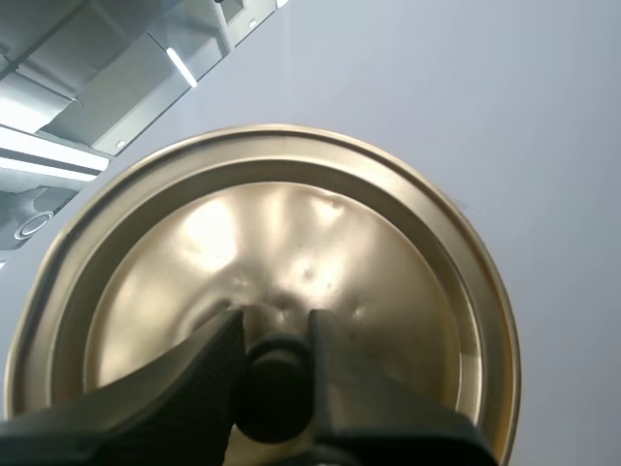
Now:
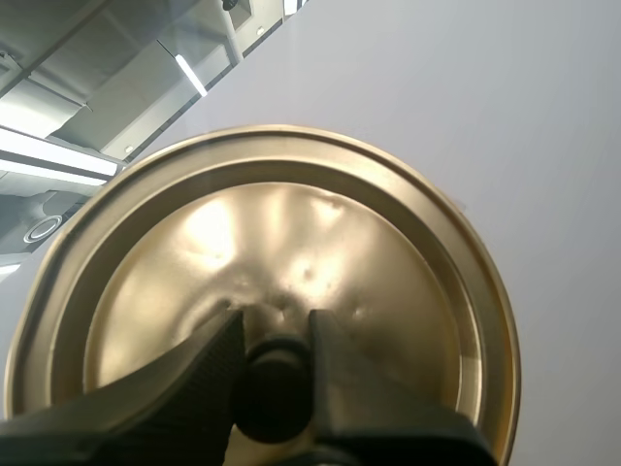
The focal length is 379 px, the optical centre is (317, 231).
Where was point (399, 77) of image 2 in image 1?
[390, 71]
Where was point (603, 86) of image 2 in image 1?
[592, 81]
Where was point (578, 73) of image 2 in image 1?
[569, 67]
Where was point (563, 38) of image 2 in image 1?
[553, 32]
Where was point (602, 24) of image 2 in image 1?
[592, 18]
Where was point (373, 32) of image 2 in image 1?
[364, 26]
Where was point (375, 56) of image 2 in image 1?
[367, 51]
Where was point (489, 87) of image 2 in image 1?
[480, 82]
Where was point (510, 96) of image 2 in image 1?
[501, 91]
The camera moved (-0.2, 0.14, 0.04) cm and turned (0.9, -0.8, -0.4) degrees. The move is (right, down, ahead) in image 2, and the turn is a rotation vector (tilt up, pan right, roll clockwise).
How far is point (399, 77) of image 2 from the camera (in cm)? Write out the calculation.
In image 1: (390, 71)
Lens distortion: small
With the camera's turn undone = (390, 71) rotated by (-0.9, 0.8, 0.4) degrees = (396, 78)
Parallax in x = 396 - 399 = -3 px, too small to triangulate
Depth ≈ 38.5 cm
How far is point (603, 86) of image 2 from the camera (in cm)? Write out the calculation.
In image 1: (592, 81)
Lens distortion: small
With the camera's turn undone = (592, 81) rotated by (-0.9, 0.8, 0.4) degrees = (599, 88)
Parallax in x = 599 - 603 = -4 px, too small to triangulate
Depth ≈ 36.9 cm
